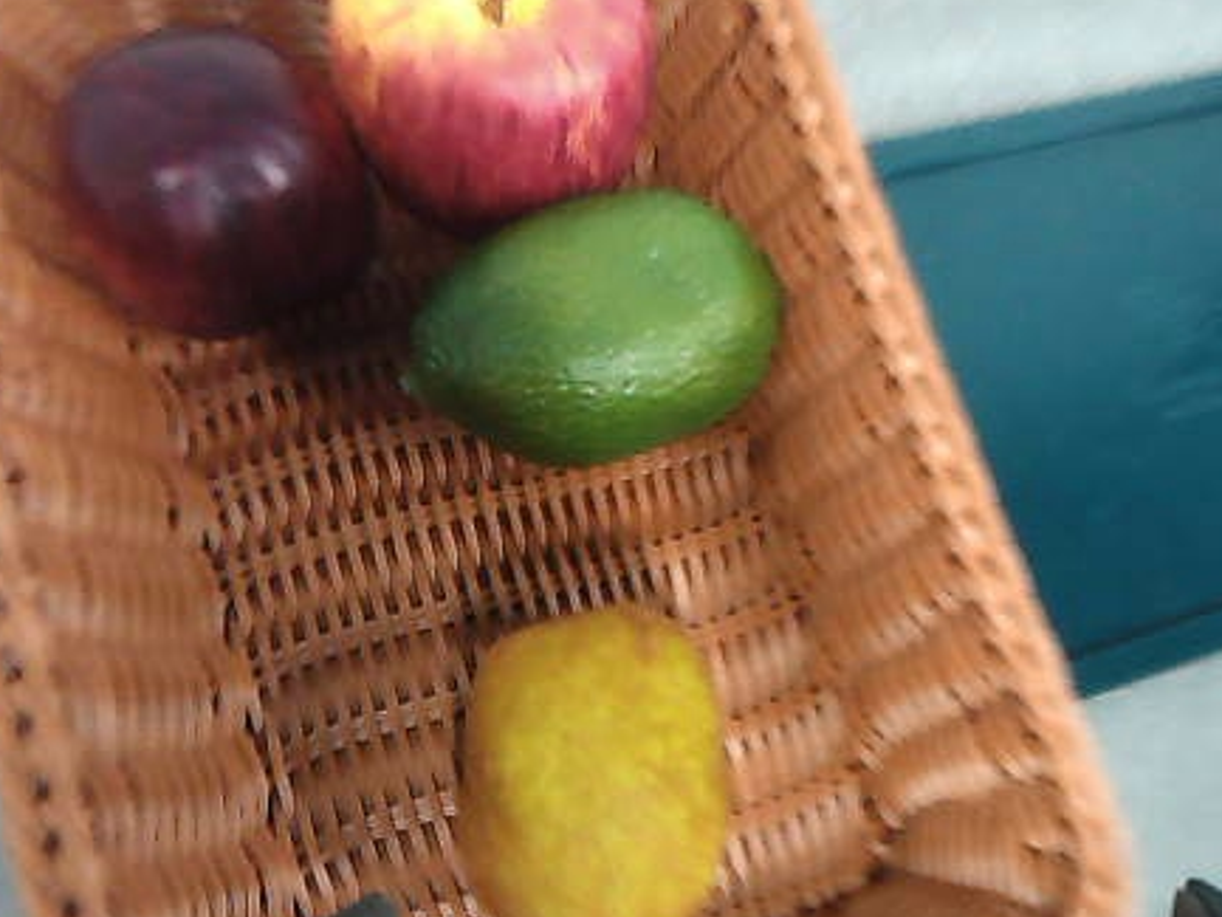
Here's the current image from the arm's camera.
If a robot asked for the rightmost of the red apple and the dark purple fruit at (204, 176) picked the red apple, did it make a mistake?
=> No.
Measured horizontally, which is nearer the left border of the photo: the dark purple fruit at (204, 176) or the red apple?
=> The dark purple fruit.
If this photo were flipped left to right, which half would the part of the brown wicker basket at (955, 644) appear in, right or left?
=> Left.
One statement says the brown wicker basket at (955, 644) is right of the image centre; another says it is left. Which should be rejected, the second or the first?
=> The second.
